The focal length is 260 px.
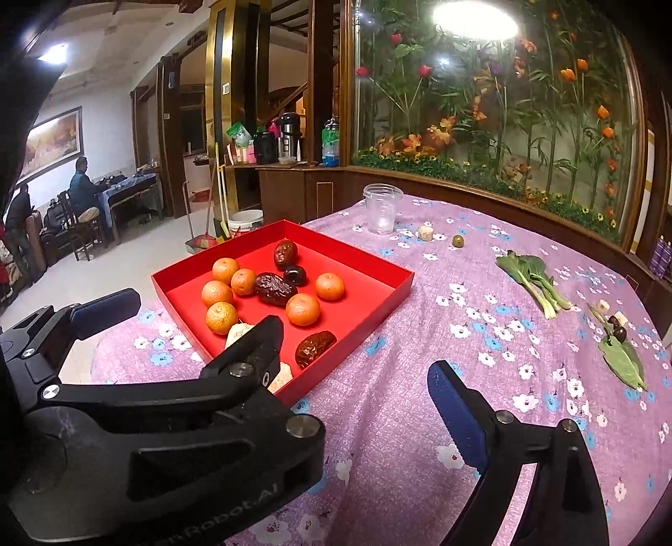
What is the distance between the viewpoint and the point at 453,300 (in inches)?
12.32

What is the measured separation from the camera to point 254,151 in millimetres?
1584

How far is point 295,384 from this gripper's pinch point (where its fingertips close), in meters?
0.066

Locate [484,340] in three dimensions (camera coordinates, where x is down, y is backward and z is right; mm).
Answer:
(57, -251, 173)

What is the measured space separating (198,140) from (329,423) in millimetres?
5179

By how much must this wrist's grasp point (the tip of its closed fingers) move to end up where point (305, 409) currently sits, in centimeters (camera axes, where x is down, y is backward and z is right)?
(5.8, -5.9, -2.2)

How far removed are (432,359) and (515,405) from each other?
0.323ft

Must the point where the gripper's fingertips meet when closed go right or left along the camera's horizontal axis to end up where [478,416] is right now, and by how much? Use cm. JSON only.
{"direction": "right", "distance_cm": 4.7}

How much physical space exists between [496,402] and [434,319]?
4.88 inches

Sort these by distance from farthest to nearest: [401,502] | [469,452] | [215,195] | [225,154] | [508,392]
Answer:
[215,195] > [225,154] > [508,392] > [401,502] > [469,452]

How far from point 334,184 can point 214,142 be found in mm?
1266

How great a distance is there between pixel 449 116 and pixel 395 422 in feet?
4.800

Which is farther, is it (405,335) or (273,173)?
(273,173)

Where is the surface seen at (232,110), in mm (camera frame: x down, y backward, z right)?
(-1462, -1611, -806)

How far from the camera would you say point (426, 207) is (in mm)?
649

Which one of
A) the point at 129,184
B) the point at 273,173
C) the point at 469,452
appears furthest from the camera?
the point at 129,184

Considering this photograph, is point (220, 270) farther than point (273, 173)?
No

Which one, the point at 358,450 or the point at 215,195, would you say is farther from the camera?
the point at 215,195

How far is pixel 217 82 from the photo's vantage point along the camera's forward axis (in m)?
1.503

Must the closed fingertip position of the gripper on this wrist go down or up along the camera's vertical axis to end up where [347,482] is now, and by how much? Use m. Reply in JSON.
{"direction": "down", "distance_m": 0.081}

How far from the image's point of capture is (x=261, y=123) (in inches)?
72.79

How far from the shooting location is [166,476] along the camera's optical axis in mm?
34

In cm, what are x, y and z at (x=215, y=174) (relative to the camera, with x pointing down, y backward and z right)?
(-101.4, -193.9, -102.5)

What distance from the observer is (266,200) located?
5.746 ft

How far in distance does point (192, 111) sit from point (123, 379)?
5.095m

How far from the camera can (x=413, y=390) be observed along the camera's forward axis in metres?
0.203

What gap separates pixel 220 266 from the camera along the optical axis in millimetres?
300
